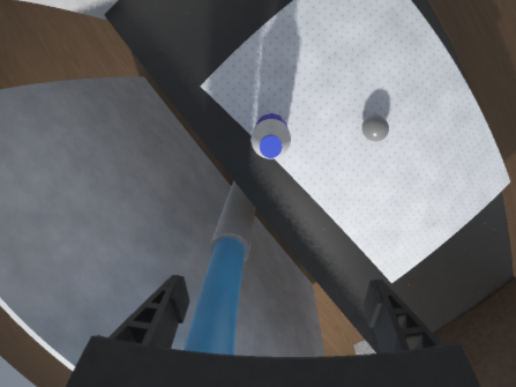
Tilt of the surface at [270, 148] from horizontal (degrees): 0°
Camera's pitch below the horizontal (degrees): 68°
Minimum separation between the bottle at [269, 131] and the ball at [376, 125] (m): 0.139 m
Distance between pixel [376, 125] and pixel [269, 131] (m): 0.212 m
